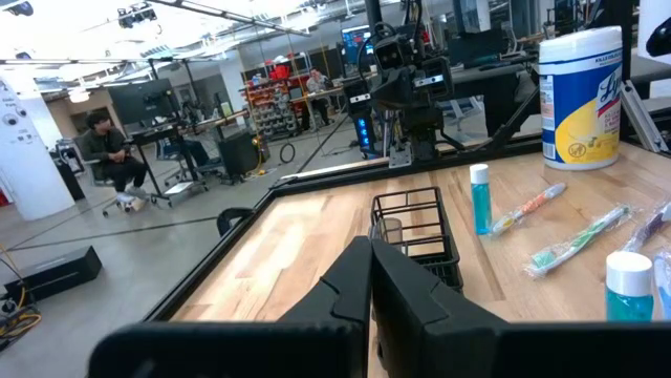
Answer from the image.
Does the end effector need a leftward or rightward shift to align with the white cap at [625, 282]?
A) right
B) left

A) right

how far ahead along the gripper direction is the white cap at [625, 282]
A) 78 mm
B) 120 mm

A) 78 mm

I want to point straight at the white cap at [625, 282]. In my camera view, up or down?
A) down
B) up

A) down

